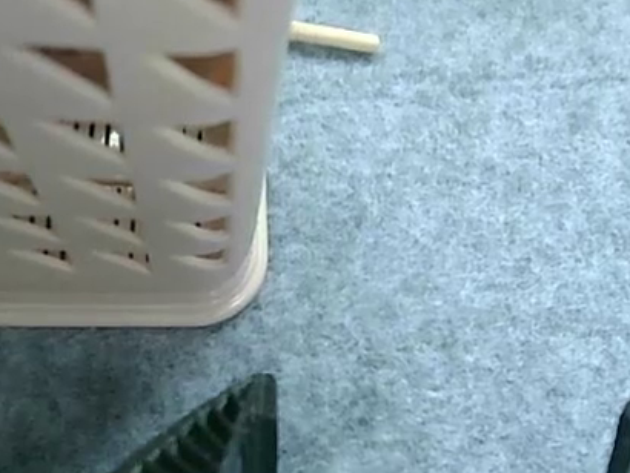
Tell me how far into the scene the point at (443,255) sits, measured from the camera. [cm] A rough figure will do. 19 centimeters
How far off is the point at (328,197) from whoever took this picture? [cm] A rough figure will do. 20 centimeters
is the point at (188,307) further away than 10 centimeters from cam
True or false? True
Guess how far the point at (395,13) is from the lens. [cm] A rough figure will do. 23 centimeters
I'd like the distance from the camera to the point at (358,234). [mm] 192 millimeters
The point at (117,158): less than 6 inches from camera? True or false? True
